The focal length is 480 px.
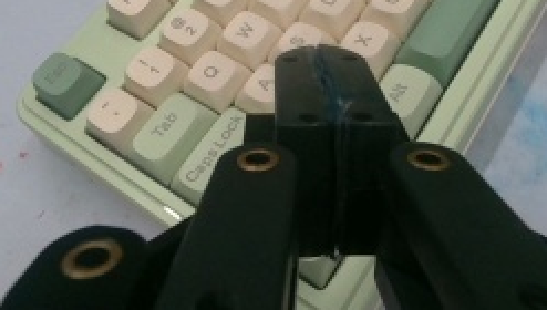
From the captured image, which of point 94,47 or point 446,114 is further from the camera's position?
point 94,47

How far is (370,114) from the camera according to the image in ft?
0.266

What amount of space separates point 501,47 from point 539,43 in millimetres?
30

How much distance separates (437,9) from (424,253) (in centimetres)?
11.2

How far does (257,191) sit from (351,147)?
2.0 cm

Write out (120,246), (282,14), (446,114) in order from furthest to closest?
(282,14) > (446,114) > (120,246)

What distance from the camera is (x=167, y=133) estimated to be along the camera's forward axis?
0.492 ft

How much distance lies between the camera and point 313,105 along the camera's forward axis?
85 mm

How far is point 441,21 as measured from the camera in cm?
14.8

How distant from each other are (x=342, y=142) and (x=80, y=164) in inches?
4.44

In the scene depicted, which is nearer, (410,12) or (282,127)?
(282,127)

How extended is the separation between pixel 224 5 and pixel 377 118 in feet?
0.336

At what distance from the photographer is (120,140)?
15.4 centimetres

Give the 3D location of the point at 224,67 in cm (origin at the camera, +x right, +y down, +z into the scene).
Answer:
(-1.6, -2.9, 15.6)

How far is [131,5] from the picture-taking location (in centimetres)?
17.1

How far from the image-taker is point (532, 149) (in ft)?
0.496

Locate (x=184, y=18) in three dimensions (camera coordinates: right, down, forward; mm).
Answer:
(-31, -48, 165)

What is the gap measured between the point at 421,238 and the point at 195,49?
119mm

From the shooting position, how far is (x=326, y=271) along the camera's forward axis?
0.129 metres

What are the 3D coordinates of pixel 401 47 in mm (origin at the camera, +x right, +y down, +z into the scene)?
(41, -34, 149)

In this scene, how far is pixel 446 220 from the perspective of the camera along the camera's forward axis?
61 mm

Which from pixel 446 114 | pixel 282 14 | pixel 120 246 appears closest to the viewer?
pixel 120 246

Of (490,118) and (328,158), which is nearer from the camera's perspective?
(328,158)
